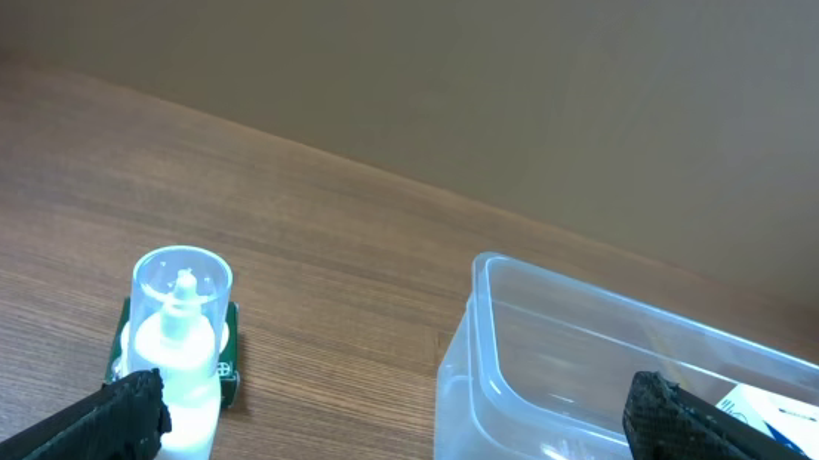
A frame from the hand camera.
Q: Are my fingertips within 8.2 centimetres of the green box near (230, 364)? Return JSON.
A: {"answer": false}
